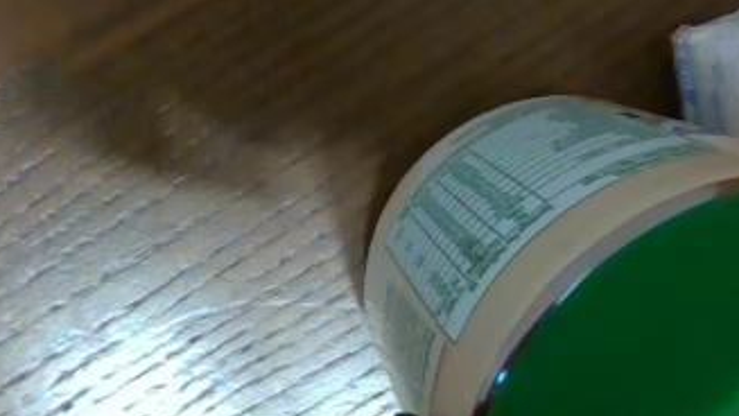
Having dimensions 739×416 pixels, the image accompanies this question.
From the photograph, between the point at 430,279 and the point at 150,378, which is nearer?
the point at 430,279

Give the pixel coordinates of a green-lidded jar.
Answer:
[676, 356]

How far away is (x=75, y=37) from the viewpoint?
0.383 ft

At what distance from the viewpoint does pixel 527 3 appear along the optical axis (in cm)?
13.1

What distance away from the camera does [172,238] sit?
5.10 inches

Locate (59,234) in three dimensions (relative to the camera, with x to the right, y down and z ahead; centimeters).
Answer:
(-5.5, 0.5, 12.5)

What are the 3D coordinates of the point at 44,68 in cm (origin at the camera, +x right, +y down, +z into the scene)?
(-5.4, -2.3, 11.7)

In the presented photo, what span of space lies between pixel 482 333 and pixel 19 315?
3.45 inches

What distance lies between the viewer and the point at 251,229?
13.2cm

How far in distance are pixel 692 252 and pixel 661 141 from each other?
0.089 ft

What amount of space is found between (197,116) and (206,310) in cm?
3.6

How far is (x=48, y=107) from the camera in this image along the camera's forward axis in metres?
0.119

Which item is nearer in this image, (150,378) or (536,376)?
(536,376)

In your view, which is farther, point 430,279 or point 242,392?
point 242,392

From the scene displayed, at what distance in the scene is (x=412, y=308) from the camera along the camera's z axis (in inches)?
4.12

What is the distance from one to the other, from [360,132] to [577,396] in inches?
2.85

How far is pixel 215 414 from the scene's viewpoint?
0.463 feet

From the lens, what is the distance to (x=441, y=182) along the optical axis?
118 millimetres
